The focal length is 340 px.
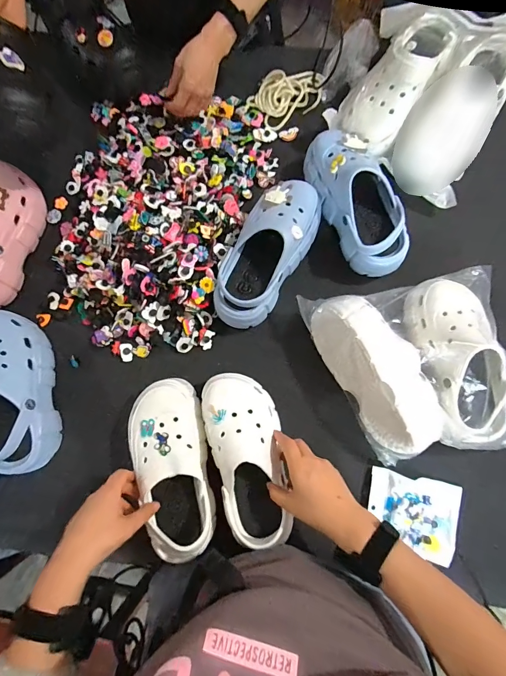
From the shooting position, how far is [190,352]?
594mm

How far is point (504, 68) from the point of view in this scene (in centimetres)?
54.7

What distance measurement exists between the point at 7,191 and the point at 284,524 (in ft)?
2.230

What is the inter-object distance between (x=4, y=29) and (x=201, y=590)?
79.2 centimetres

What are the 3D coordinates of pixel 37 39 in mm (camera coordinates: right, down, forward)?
(-376, -519, 599)

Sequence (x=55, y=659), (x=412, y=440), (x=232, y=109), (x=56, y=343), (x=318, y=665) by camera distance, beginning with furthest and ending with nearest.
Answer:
(x=232, y=109), (x=56, y=343), (x=412, y=440), (x=55, y=659), (x=318, y=665)

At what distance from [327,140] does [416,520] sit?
0.621 m

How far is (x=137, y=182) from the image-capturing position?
638 mm

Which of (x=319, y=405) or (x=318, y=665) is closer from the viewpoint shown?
(x=318, y=665)

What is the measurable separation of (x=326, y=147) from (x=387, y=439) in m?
0.478

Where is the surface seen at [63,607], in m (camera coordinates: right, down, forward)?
(-0.190, 0.271, 0.346)

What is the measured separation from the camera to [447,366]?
1.553ft

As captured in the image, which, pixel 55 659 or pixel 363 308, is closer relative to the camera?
pixel 55 659

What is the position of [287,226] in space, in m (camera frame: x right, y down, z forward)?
(0.052, -0.171, 0.527)

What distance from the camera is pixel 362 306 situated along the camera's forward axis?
507 mm

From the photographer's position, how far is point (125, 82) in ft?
2.261

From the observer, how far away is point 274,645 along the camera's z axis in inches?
10.96

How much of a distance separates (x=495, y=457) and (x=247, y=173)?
2.096 ft

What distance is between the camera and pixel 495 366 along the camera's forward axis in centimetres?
48.9

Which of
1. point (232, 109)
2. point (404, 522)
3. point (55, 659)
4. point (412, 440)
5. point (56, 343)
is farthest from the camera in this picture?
point (232, 109)

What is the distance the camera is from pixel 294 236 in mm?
530

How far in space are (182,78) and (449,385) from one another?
2.098 feet

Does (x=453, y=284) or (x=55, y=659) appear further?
(x=453, y=284)
